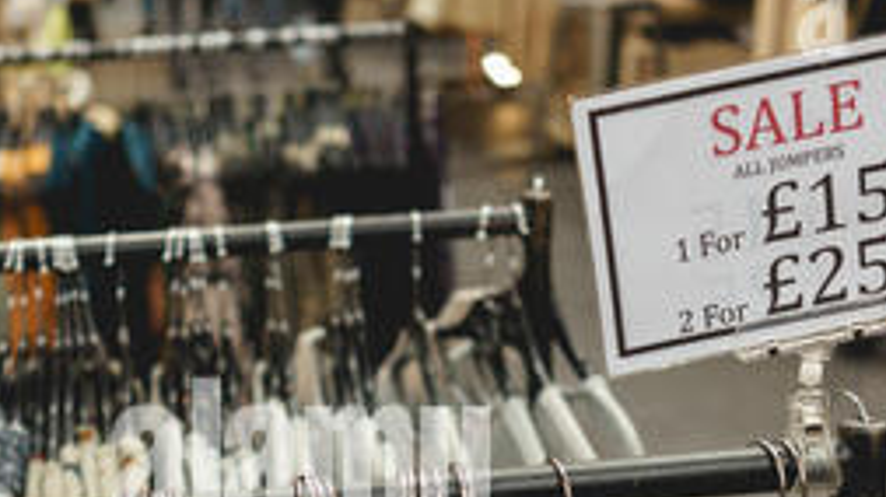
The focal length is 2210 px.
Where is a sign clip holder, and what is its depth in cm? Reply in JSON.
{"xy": [814, 397], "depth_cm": 125.8}
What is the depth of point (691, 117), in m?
1.194
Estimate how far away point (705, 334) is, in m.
1.225
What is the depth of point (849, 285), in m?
1.229
